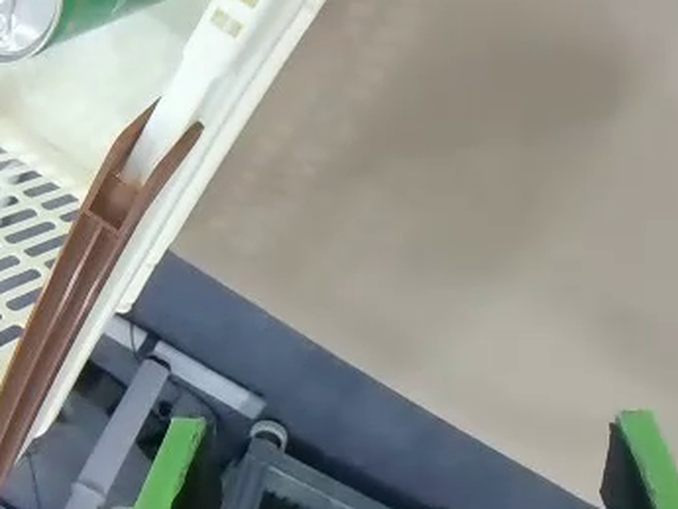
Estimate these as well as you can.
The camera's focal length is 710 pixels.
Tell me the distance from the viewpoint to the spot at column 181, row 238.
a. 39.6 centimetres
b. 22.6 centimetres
a
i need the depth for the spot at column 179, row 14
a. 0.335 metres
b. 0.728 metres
a
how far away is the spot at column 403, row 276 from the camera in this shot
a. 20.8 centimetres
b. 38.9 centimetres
b
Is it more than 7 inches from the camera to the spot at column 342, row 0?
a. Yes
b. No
a
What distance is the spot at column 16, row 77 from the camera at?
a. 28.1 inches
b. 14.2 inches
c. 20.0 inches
b
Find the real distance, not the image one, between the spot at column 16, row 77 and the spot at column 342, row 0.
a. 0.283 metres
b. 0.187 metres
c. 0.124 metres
b
